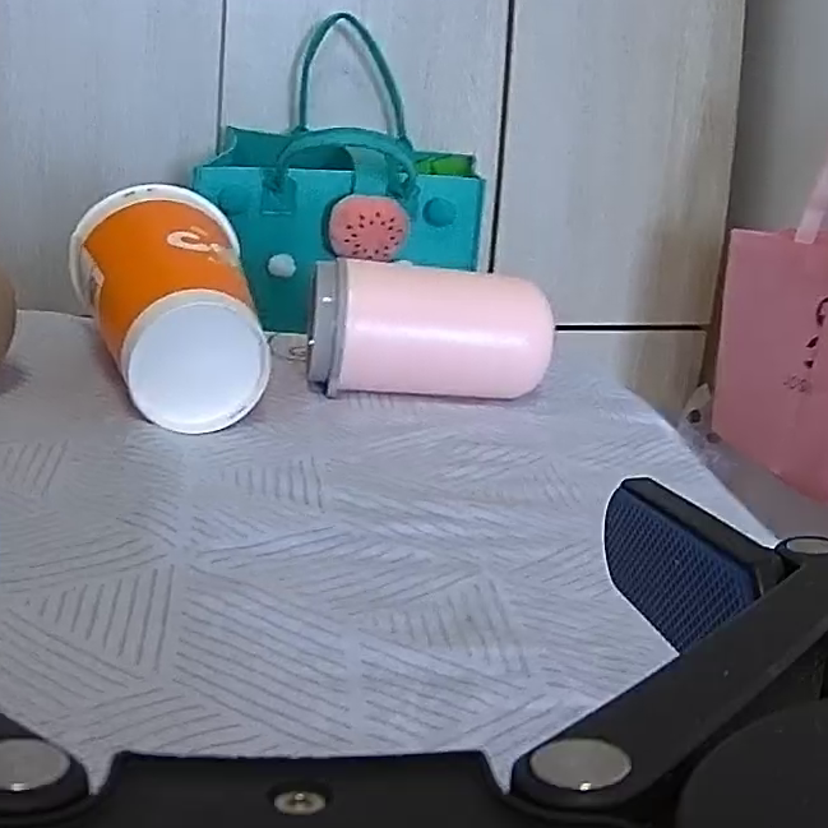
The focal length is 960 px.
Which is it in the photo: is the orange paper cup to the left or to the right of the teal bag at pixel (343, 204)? Left
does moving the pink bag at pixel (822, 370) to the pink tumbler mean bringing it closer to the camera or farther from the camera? Closer
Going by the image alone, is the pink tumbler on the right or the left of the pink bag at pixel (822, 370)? Left
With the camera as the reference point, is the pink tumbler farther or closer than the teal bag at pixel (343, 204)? Closer
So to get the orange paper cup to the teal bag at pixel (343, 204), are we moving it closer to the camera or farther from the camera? Farther
